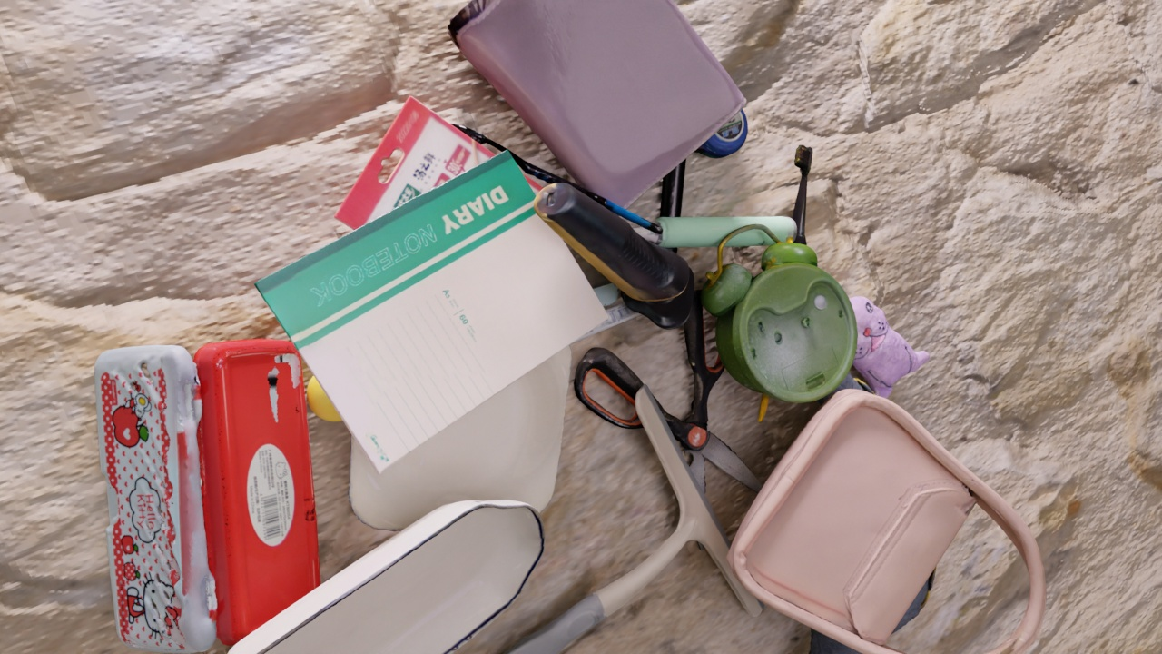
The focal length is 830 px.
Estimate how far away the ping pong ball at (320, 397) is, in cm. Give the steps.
Opposite edges: (311, 377), (340, 422)
Actual span across the view ~ 3.9 cm
Apparent span = sqrt((340 - 311)**2 + (422 - 377)**2) = 54 px
Depth = focal length * actual span / apparent span = 830 * 3.9 / 54 = 59.9 cm
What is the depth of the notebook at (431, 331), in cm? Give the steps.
Opposite edges: (317, 378), (549, 226)
Actual span across the view ~ 19.6 cm
Apparent span = sqrt((549 - 317)**2 + (378 - 226)**2) = 277 px
Depth = focal length * actual span / apparent span = 830 * 19.6 / 277 = 58.7 cm
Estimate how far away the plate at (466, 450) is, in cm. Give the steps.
Opposite edges: (352, 509), (564, 421)
Actual span across the view ~ 17.3 cm
Apparent span = sqrt((564 - 352)**2 + (509 - 421)**2) = 230 px
Depth = focal length * actual span / apparent span = 830 * 17.3 / 230 = 62.4 cm
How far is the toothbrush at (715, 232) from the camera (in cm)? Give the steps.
Opposite edges: (662, 232), (795, 231)
Actual span across the view ~ 11.3 cm
Apparent span = sqrt((795 - 662)**2 + (232 - 231)**2) = 133 px
Depth = focal length * actual span / apparent span = 830 * 11.3 / 133 = 70.5 cm
